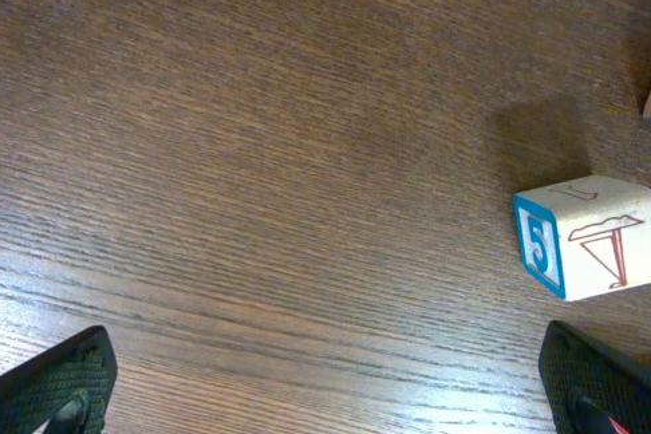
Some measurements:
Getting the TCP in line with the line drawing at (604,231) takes 8 cm right and 1 cm up.
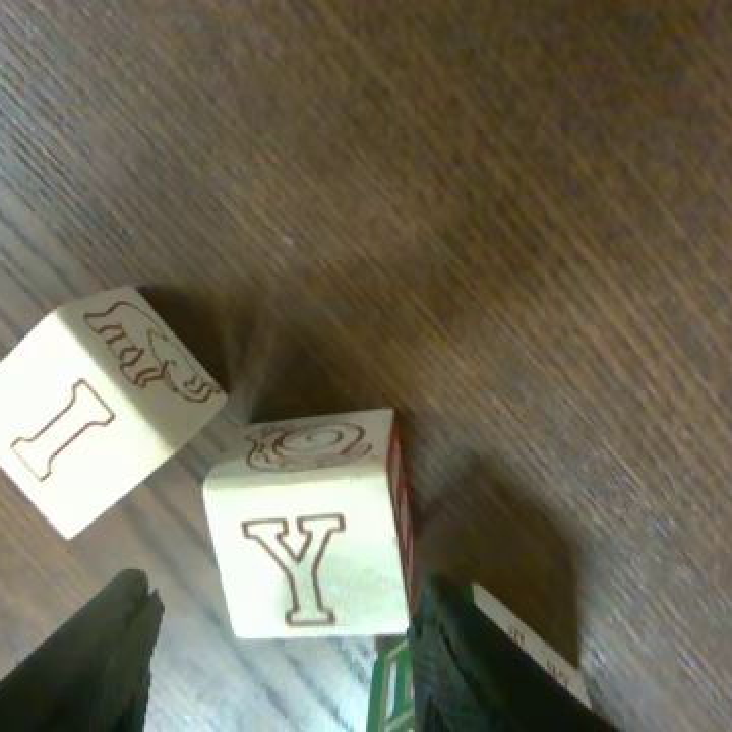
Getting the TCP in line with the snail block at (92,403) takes 3 cm left and 2 cm up.
